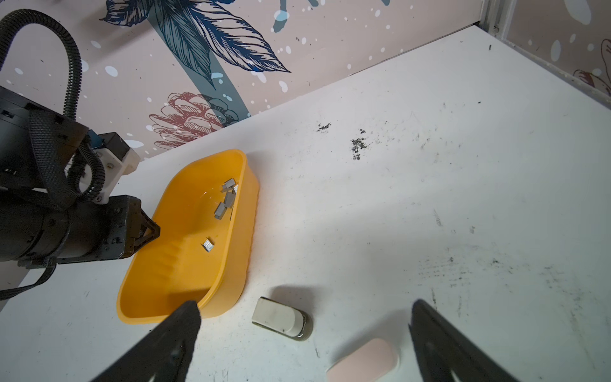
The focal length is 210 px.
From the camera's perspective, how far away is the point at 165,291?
0.321 metres

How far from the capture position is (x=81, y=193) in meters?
0.216

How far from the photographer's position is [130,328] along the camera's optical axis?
0.321 m

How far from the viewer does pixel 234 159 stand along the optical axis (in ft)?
1.244

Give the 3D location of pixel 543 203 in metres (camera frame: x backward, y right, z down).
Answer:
(-0.221, 0.247, 0.016)

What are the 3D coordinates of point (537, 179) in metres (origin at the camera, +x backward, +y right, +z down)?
(-0.236, 0.257, -0.009)

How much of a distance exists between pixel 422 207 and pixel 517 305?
0.374ft

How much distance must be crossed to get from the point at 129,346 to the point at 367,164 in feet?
1.402

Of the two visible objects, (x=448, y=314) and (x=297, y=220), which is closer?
(x=448, y=314)

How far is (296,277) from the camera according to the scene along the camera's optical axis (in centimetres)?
27.3

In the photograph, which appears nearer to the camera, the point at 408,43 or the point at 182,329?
the point at 182,329

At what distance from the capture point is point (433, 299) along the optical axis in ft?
0.691

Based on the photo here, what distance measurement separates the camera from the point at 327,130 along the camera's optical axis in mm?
410

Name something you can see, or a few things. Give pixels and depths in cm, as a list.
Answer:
- small white stapler (280,317): 21.5 cm

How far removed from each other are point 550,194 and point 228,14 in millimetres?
570

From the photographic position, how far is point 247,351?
0.245 m

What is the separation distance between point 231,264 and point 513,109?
0.420m

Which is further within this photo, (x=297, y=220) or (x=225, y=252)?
(x=297, y=220)
